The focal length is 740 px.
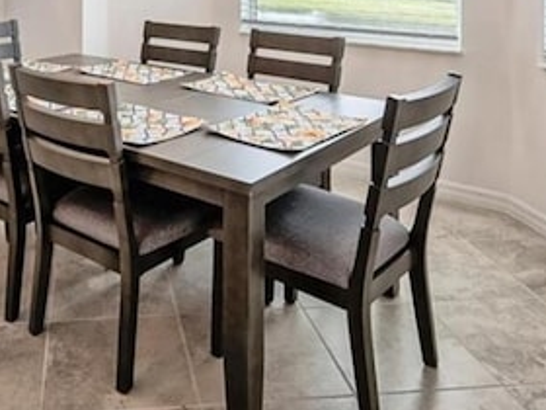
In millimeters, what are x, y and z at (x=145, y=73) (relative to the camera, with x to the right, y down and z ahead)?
(-553, -570, 3148)

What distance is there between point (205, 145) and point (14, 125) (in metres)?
0.78

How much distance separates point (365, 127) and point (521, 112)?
6.38 feet

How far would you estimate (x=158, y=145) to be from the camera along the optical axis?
204cm

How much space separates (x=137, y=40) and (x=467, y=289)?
282 cm

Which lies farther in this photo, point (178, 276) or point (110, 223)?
point (178, 276)

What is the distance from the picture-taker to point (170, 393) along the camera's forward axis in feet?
7.07

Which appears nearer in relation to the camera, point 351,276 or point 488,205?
point 351,276

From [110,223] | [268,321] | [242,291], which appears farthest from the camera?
[268,321]

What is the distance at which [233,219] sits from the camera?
1.81 m

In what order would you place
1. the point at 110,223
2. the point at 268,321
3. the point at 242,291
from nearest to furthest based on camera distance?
the point at 242,291
the point at 110,223
the point at 268,321

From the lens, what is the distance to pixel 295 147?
6.74 feet

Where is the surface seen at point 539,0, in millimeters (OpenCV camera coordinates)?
(1227, -963, 3778)

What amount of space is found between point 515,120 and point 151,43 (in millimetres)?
1900

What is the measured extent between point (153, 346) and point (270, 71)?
1440 mm

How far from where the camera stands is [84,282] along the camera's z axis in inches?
113

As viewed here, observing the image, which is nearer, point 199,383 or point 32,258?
point 199,383

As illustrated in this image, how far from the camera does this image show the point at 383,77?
4.38 m

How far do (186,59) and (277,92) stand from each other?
87 cm

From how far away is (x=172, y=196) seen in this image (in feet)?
7.64

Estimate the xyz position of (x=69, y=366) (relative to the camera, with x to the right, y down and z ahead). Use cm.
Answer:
(-64, 51, 225)

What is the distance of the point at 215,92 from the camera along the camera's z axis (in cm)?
279

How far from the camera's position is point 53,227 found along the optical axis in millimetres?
2263
